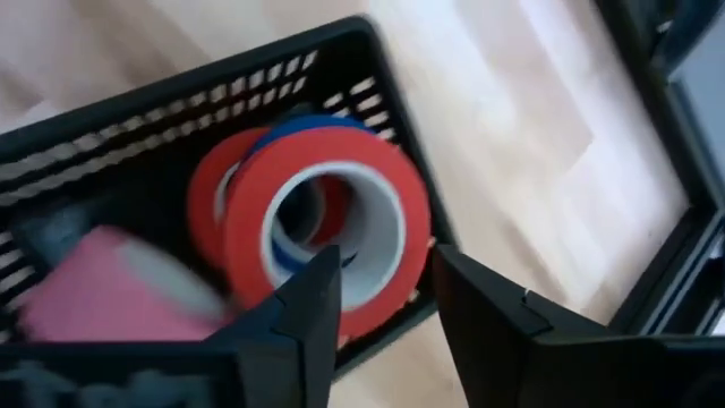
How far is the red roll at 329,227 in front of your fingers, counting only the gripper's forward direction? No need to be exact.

The axial distance from the jaws to the red roll at 329,227 is 4 cm.

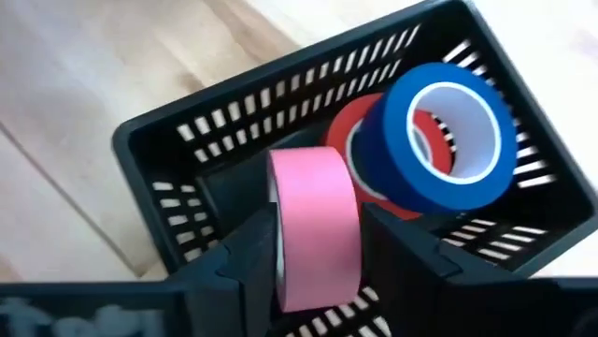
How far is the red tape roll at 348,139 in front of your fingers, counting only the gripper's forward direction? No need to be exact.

The axial distance from the jaws to the red tape roll at 348,139 is 4 cm.

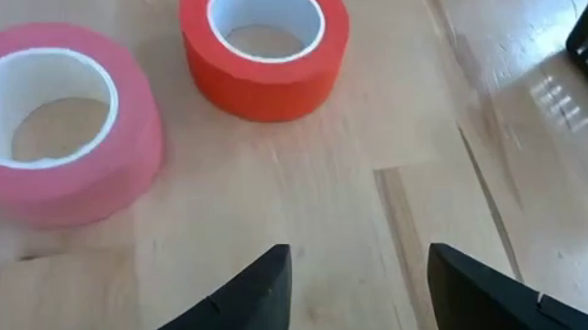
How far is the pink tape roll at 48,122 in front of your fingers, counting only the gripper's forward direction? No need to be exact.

The axial distance from the jaws to the pink tape roll at 48,122 is 5 cm.

